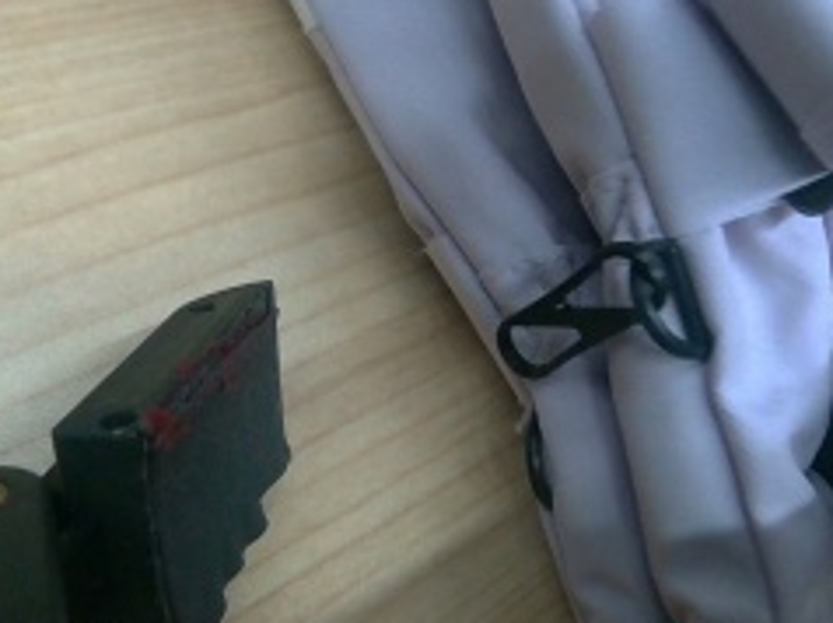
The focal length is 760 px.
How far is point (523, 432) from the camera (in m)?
0.11
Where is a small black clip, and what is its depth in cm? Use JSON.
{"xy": [656, 264], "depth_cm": 8.4}
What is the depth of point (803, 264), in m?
0.09
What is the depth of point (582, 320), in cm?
8.8
